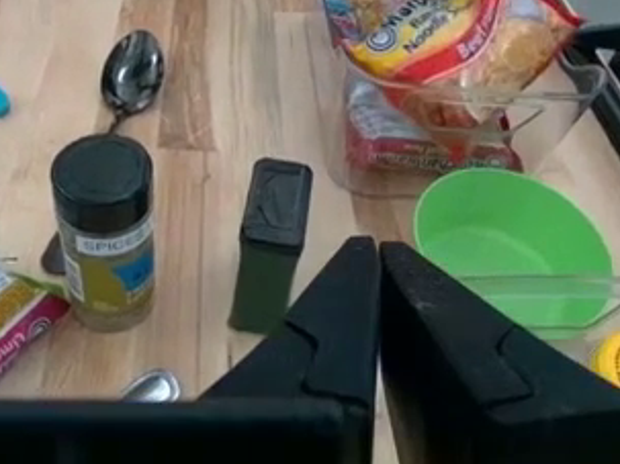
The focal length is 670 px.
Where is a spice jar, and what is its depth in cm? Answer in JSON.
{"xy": [101, 174], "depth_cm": 29.2}
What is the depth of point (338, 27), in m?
0.453
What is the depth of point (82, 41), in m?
0.525
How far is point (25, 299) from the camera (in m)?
0.330
